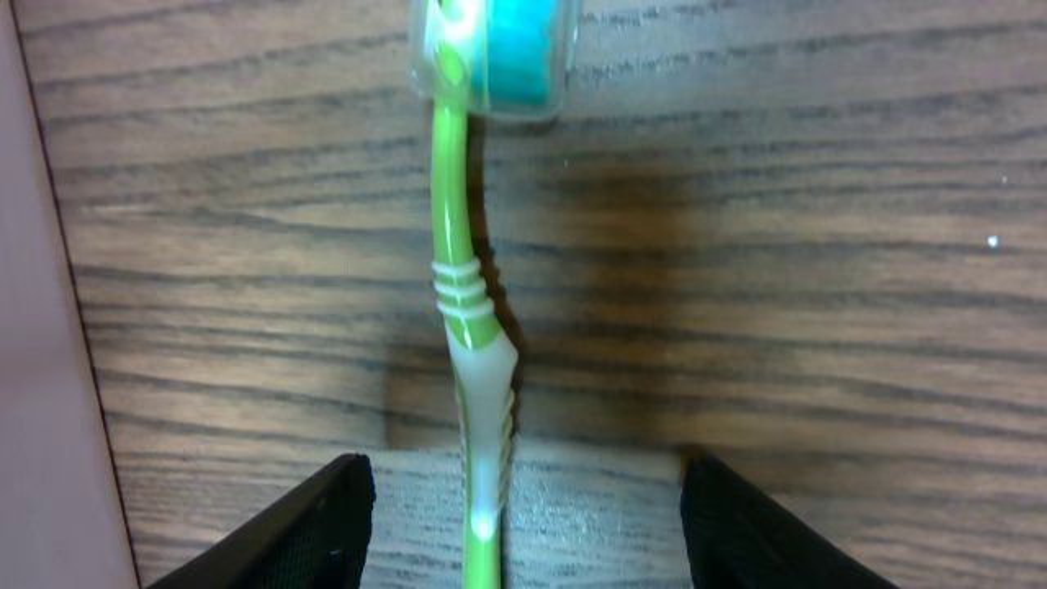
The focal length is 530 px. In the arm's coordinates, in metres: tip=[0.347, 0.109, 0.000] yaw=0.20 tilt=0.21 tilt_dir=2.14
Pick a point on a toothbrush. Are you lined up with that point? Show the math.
Toothbrush: pixel (488, 43)
Going straight down, the gripper lands at: (521, 458)
Offset right in the picture ≈ -0.005 m
Offset up in the picture ≈ 0.073 m
Picture right, in the arm's axes = (cos(yaw), sin(yaw)) = (cos(0.20), sin(0.20)) = (0.980, 0.199)
Picture up, in the arm's axes = (-sin(yaw), cos(yaw)) = (-0.199, 0.980)
Move = offset right × picture right + offset up × picture up = -0.005 × (0.980, 0.199) + 0.073 × (-0.199, 0.980) = (-0.019, 0.071) m
Goal = tip + move = (0.347, 0.109) + (-0.019, 0.071) = (0.328, 0.180) m
Distance to move = √((-0.019)² + 0.071²) = 0.073 m
Lined up (within 0.02 m)? 0.073 ≥ 0.02, so no
